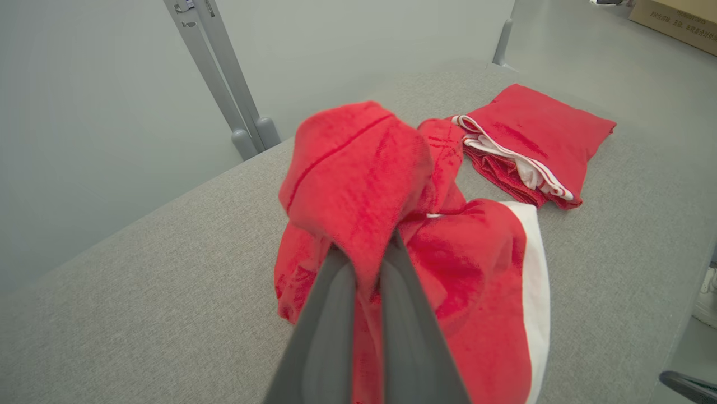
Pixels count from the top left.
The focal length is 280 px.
Q1. Depth reading at the spot at <503, 58>?
[a] 161.6 inches
[b] 46.7 inches
[c] 70.6 inches
[d] 106.8 inches
A1. b

Q2. Identify the one closer to the camera: the spot at <194, 350> or the spot at <77, 292>.
[a] the spot at <77, 292>
[b] the spot at <194, 350>
A2. b

Q3. Measure the straight-line distance from the spot at <503, 58> to the spot at <194, 350>.
[a] 56.6 inches
[b] 117.7 inches
[c] 27.2 inches
A3. a

Q4. Ranking the spot at <170, 152> and the spot at <71, 105> by distance from the camera, which comes out farther?
[a] the spot at <71, 105>
[b] the spot at <170, 152>
A4. b

Q5. From this vantage point, how far off is the spot at <128, 146>?
[a] 20.2 inches
[b] 35.9 inches
A5. a

Q6. What depth does the camera see the spot at <584, 185> at?
[a] 23.2 inches
[b] 40.9 inches
[c] 7.4 inches
[d] 13.1 inches
A6. d

Q7. Please estimate how far the spot at <170, 152> lies from the spot at <128, 146>.
[a] 4.4 inches
[b] 2.8 inches
[c] 1.8 inches
[d] 6.8 inches
A7. b

